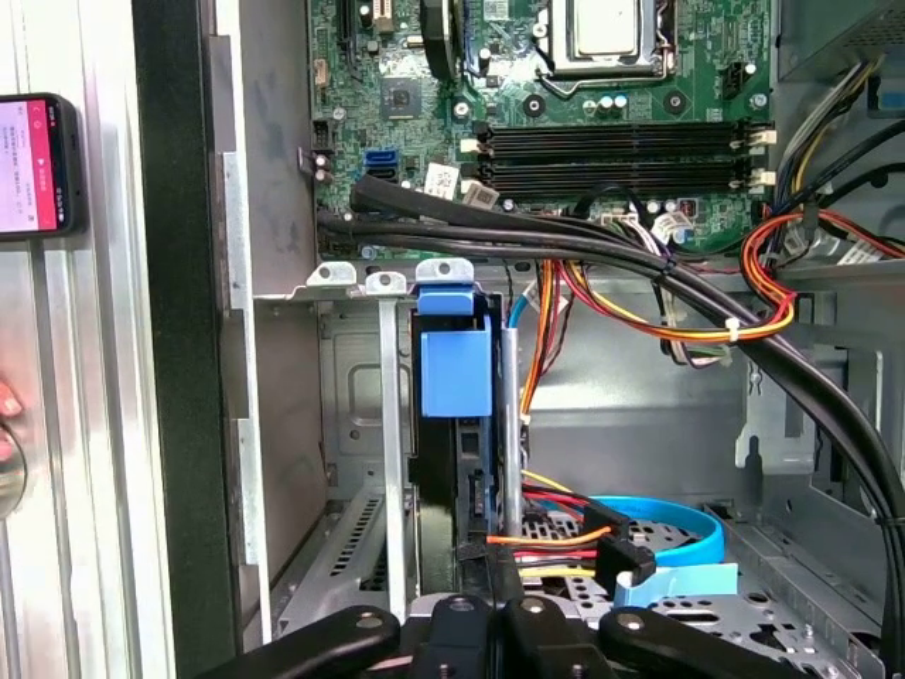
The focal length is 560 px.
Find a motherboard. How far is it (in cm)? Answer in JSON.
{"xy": [539, 102], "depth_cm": 30.0}
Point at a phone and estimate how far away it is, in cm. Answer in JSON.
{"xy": [43, 191], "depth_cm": 31.9}
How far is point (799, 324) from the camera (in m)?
0.277
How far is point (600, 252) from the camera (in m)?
0.243
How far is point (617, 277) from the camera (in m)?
0.322
